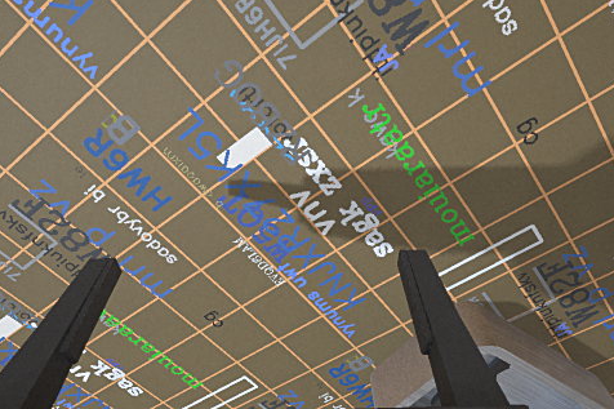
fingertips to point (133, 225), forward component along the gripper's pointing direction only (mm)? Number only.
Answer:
39
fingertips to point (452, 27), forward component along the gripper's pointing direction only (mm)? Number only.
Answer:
49
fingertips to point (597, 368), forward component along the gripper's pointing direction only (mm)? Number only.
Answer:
19
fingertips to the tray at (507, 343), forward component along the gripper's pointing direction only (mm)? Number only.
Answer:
9
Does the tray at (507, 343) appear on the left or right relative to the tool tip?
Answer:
right
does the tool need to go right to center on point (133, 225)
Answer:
No
